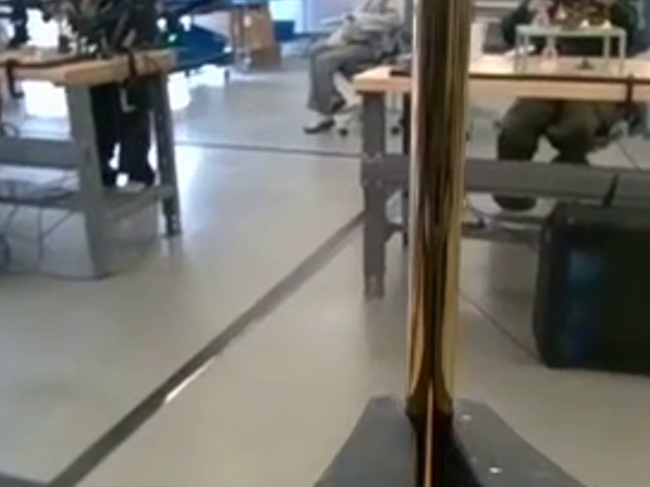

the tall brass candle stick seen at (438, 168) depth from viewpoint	0.10 m.
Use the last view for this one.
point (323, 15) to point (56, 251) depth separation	2.20 m.
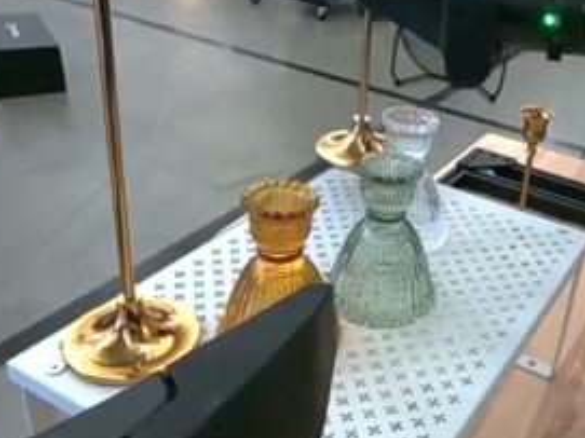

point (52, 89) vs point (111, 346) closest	Point (111, 346).
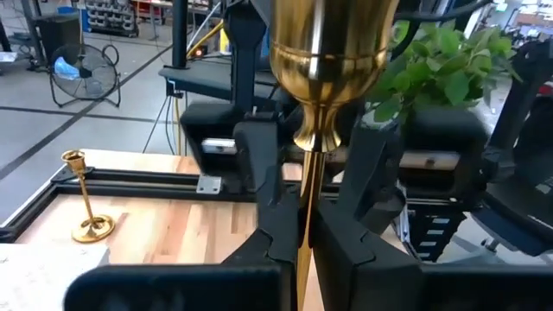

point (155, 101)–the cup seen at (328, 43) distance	3.45 m.
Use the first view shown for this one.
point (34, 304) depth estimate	3.02 m.
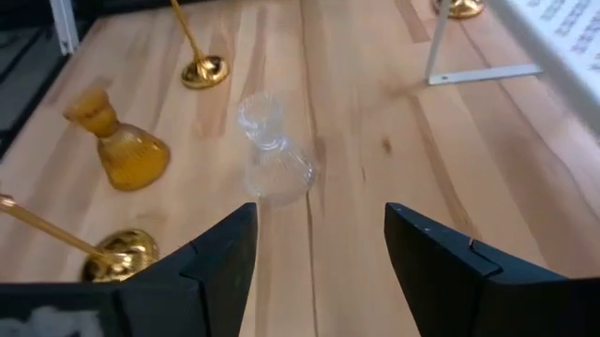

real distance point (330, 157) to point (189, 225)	0.15 m.
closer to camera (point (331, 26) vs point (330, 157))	Point (330, 157).
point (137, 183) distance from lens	0.31 m.
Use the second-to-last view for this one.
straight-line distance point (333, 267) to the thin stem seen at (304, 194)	0.03 m.
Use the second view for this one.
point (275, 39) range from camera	3.69 m.
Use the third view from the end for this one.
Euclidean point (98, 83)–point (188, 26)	0.78 m.
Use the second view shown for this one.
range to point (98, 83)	3.23 m.
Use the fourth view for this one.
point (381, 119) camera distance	0.33 m.
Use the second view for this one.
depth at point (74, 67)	3.37 m.
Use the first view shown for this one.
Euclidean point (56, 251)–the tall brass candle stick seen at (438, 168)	3.60 m.
